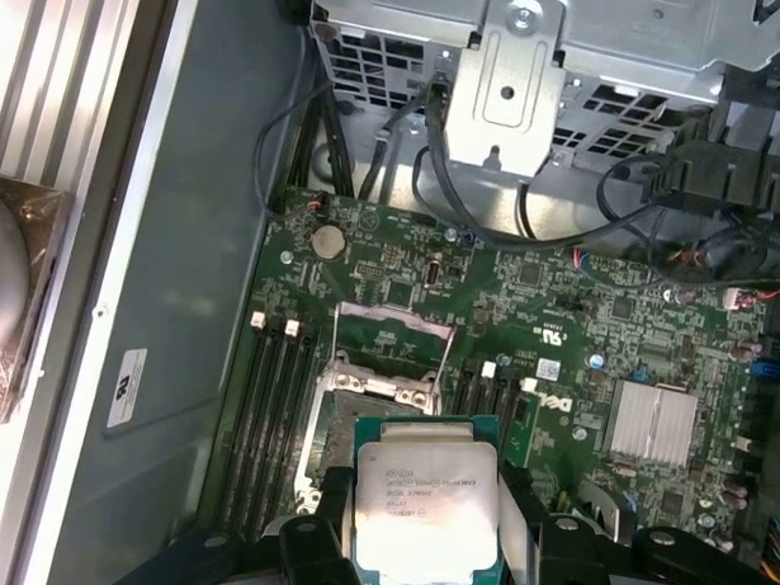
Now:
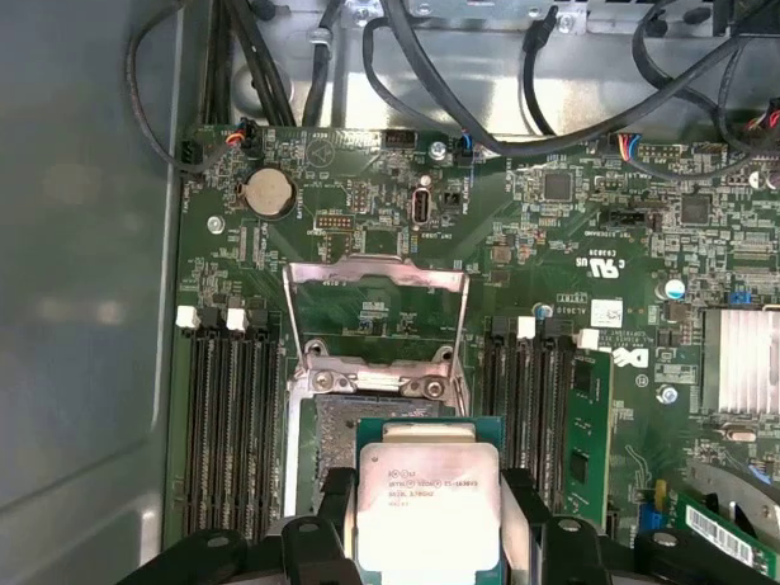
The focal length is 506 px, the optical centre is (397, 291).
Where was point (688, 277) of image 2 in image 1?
[609, 354]
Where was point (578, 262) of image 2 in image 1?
[535, 330]
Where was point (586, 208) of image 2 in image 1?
[547, 293]
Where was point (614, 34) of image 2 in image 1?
[591, 171]
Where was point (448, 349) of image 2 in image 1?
[433, 374]
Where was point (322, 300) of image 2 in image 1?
[352, 324]
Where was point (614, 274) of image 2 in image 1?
[558, 343]
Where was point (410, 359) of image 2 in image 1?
[405, 376]
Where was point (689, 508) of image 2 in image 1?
[574, 510]
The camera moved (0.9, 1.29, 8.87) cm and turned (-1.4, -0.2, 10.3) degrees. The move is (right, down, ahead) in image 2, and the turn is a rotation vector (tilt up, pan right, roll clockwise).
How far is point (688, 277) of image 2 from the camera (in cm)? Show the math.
Match in image 1: (609, 354)
Lens distortion: small
With the camera's turn undone = (609, 354) rotated by (1.4, 0.2, -10.3) degrees = (617, 303)
Parallax in x = 617 − 688 = -71 px
Pixels from centre = 617 − 397 = 220 px
Depth = (focal length × move right − pixels from centre × move ahead) ÷ parallax = (506 × 0.9 − 220 × 8.87) ÷ (-71) = (455.4 − 1951.4) ÷ (-71) = -1496 ÷ (-71) = 21.1 cm
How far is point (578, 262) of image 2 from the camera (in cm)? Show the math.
Match in image 1: (535, 330)
Lens distortion: small
With the camera's turn undone = (535, 330) rotated by (1.4, 0.2, -10.3) degrees = (540, 292)
Parallax in x = 540 − 578 = -38 px
Pixels from centre = 540 − 397 = 143 px
Depth = (focal length × move right − pixels from centre × move ahead) ÷ parallax = (506 × 0.9 − 143 × 8.87) ÷ (-38) = (455.4 − 1268.41) ÷ (-38) = -813.01 ÷ (-38) = 21.4 cm
